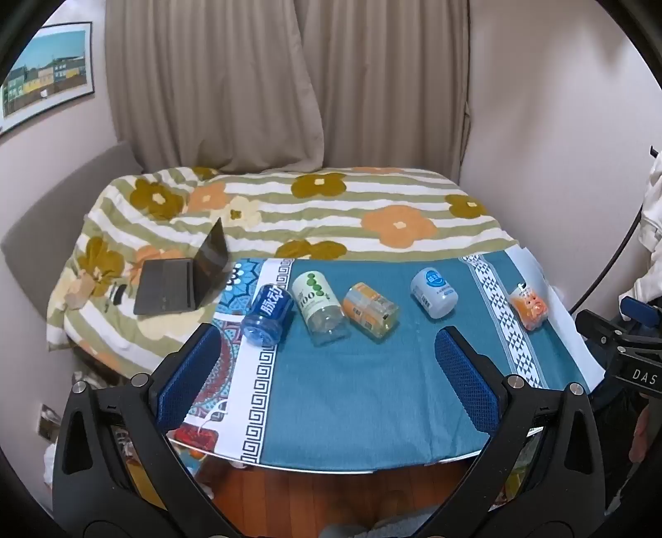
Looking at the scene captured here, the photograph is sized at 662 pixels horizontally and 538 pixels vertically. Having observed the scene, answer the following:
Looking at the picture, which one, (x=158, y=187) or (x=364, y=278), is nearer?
(x=364, y=278)

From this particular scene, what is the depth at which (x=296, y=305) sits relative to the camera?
45.2cm

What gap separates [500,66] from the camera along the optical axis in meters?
0.80

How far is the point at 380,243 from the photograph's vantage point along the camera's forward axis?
2.913 ft

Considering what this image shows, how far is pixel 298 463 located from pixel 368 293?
27.4 cm

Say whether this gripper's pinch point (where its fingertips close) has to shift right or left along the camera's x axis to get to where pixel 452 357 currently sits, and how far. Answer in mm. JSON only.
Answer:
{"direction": "right", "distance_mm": 53}

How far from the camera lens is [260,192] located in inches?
46.10

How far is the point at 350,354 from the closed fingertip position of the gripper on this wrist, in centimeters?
27.5

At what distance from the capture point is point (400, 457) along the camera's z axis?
0.791 feet

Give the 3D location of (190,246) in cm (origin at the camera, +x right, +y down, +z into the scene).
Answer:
(-55.1, -2.9, 91.1)

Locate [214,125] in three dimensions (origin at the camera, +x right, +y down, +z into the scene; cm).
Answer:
(-68.3, -76.5, 127.7)

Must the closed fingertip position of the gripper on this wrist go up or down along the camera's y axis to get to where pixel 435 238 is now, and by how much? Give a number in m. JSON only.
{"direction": "up", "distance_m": 0.091}

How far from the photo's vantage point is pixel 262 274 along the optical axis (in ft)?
1.69

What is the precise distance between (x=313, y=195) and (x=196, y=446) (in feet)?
3.44

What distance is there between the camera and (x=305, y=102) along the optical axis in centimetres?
112.8

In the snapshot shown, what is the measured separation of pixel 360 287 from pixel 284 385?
0.19m

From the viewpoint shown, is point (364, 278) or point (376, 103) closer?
point (364, 278)

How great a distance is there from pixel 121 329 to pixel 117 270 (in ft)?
0.88

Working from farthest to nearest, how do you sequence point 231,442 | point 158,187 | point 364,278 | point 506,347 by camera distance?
point 158,187
point 364,278
point 506,347
point 231,442

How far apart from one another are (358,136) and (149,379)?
1.57 meters

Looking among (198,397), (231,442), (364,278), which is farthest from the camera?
(364,278)

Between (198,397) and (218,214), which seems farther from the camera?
(218,214)

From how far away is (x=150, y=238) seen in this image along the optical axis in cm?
88.3

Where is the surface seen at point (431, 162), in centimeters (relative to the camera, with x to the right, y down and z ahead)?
(67.4, -60.2, 151.4)

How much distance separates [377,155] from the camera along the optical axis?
1.49m

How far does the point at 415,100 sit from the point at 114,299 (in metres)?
1.77

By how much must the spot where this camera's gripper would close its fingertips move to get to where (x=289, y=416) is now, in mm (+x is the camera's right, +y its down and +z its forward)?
(-54, 190, 166)
